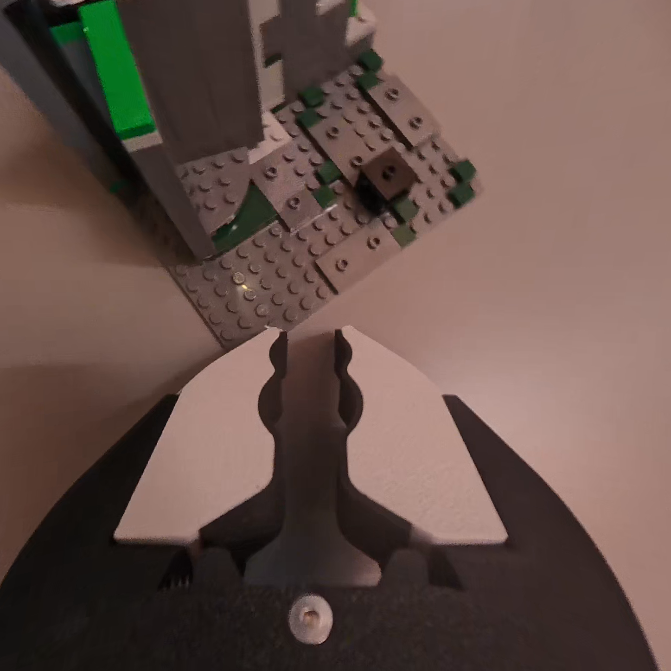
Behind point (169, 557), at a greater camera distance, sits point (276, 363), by 57 millimetres.
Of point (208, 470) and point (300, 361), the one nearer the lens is point (208, 470).
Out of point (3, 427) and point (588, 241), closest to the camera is point (3, 427).
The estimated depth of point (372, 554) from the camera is 72 millimetres.
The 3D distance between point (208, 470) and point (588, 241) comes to 182 millimetres.
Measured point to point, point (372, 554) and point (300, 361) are 86 millimetres apart.
